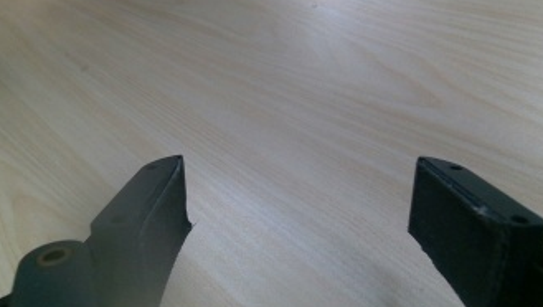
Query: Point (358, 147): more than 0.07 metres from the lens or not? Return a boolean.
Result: True
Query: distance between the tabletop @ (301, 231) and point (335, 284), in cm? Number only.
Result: 2.5
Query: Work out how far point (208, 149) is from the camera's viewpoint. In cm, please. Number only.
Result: 18.4
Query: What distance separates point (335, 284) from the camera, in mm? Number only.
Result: 136
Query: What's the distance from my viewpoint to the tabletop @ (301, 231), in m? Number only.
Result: 0.151
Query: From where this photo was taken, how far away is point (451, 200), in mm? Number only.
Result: 82
